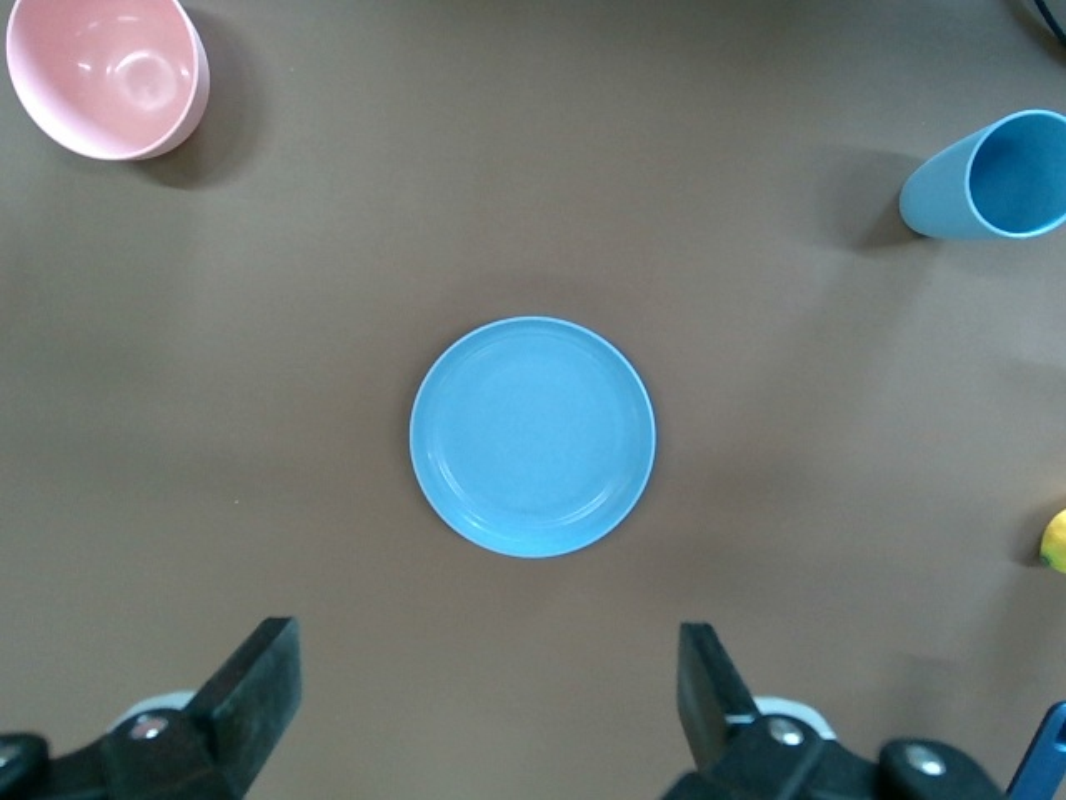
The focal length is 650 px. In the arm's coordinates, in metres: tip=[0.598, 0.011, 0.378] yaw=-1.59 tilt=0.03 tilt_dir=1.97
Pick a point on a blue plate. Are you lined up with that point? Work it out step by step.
Blue plate: pixel (530, 417)
Spot straight below the gripper: (532, 416)
Error right in the image ≈ -0.001 m
Error up in the image ≈ -0.001 m
Image right, in the arm's axes = (cos(yaw), sin(yaw)) = (cos(-1.59), sin(-1.59)) = (-0.019, -1.000)
Image up, in the arm's axes = (-sin(yaw), cos(yaw)) = (1.000, -0.019)
Move = error right · image right + error up · image up = -0.001 · (-0.019, -1.000) + (-0.001) · (1.000, -0.019) = (-0.001, 0.001) m
Target = tip + move = (0.598, 0.011) + (-0.001, 0.001) = (0.597, 0.012) m
Length of the move = √((-0.001)² + 0.001²) = 0.001 m
Lined up (within 0.02 m)? 0.001 < 0.02, so yes
